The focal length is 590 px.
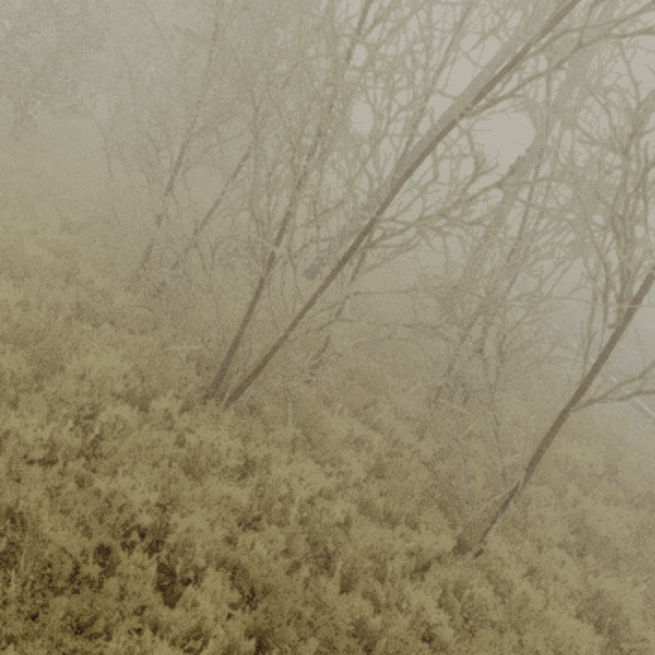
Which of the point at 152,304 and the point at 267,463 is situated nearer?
the point at 267,463

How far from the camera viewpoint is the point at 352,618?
6.10 m

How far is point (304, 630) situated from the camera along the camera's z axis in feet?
17.7

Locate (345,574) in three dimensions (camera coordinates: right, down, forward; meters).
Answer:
(0.12, 2.44, 6.55)

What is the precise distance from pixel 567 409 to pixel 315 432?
3.03m

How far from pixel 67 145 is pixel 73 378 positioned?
385 inches

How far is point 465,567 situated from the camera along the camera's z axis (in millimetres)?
7304

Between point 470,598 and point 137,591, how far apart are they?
382 centimetres

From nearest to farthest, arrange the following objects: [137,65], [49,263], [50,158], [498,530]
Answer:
[498,530]
[49,263]
[50,158]
[137,65]

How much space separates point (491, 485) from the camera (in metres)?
9.16

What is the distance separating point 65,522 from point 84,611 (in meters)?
0.69

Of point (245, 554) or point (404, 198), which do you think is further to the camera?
point (404, 198)

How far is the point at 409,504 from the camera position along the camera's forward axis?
303 inches

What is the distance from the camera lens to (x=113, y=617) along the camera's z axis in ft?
15.9

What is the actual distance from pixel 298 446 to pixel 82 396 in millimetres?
2806

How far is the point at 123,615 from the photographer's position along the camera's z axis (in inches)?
196

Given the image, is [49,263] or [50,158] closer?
[49,263]

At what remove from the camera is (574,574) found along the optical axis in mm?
8312

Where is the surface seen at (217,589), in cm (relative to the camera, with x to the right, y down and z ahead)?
(-98, 218, 537)

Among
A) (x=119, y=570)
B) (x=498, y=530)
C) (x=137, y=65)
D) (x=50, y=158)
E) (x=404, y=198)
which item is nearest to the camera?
(x=119, y=570)

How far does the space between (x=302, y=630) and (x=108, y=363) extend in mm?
3575

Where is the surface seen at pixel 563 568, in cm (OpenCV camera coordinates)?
(279, 284, 821)

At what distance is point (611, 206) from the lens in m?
6.89
